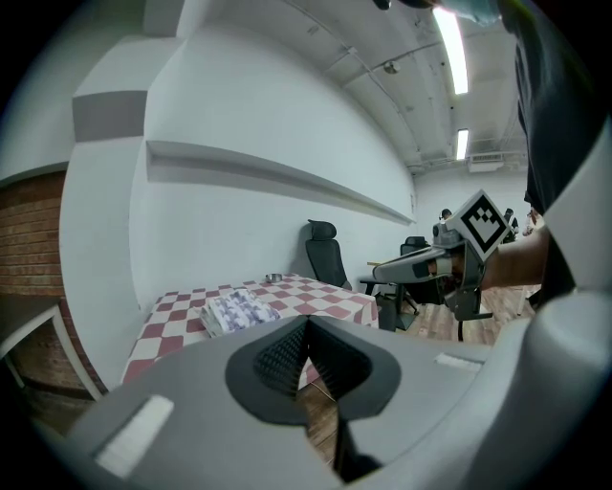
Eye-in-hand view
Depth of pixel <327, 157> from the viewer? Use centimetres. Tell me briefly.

The z-distance from the camera to pixel <327, 157> is 111.0 centimetres.

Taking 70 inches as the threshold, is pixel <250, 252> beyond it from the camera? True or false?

False.

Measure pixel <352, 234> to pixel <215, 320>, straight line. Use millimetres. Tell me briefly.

Pixel <352, 234> and pixel <215, 320> are 1502 millimetres apart.

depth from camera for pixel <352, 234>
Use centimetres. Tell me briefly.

Measured from the camera, pixel <352, 234> is 156.9 centimetres away.

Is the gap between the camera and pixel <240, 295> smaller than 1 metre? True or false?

True.

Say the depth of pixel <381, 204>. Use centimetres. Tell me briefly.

The camera is separated from pixel <381, 204> by 183.4 centimetres.

